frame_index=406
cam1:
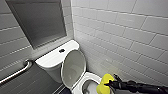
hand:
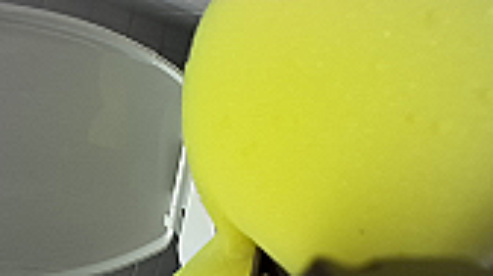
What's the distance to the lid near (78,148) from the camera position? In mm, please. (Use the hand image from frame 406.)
358 mm
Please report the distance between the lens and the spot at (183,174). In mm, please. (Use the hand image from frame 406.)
419 mm
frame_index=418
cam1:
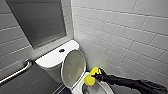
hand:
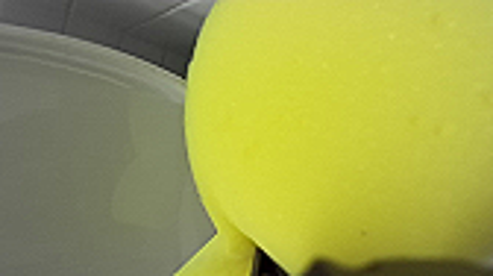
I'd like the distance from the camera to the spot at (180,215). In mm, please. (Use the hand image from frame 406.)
430 mm
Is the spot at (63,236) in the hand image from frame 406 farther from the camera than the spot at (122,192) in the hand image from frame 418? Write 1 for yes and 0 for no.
1
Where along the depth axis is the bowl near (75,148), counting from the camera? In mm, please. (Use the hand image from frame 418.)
230 mm
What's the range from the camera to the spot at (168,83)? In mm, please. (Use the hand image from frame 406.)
398 mm
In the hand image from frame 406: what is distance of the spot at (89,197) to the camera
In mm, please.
376 mm
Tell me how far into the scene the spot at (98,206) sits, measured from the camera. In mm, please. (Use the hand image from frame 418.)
243 mm
